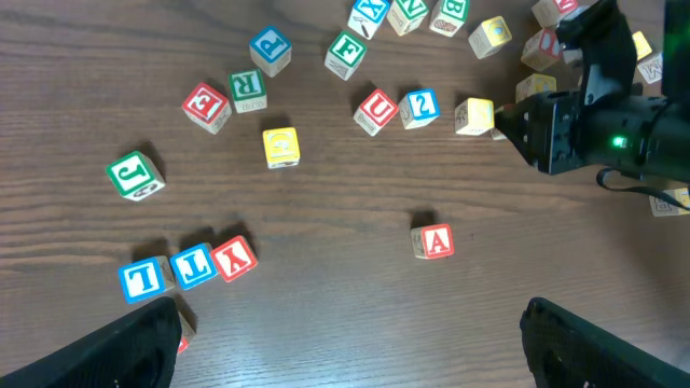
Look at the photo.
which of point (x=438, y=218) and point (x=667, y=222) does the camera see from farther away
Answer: Point (x=667, y=222) is the farther one.
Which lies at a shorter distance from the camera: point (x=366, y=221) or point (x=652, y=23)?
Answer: That's point (x=366, y=221).
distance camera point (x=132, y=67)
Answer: Roughly 333 millimetres.
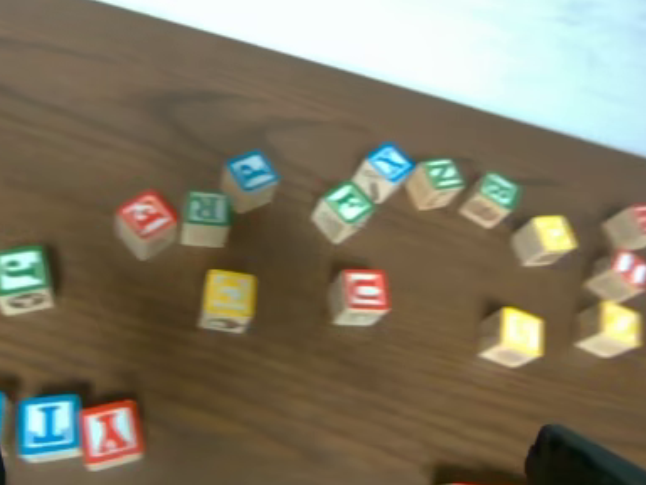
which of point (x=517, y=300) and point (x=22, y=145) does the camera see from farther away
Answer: Point (x=517, y=300) is the farther one.
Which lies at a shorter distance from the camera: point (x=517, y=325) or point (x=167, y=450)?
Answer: That's point (x=167, y=450).
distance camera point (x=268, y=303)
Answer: Roughly 384 millimetres.
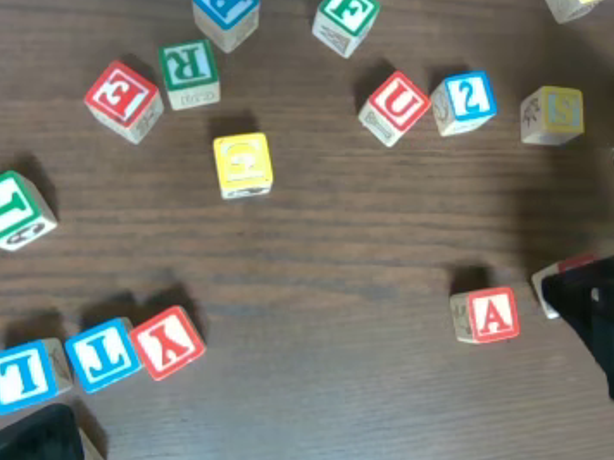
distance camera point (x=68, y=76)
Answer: Roughly 351 millimetres.
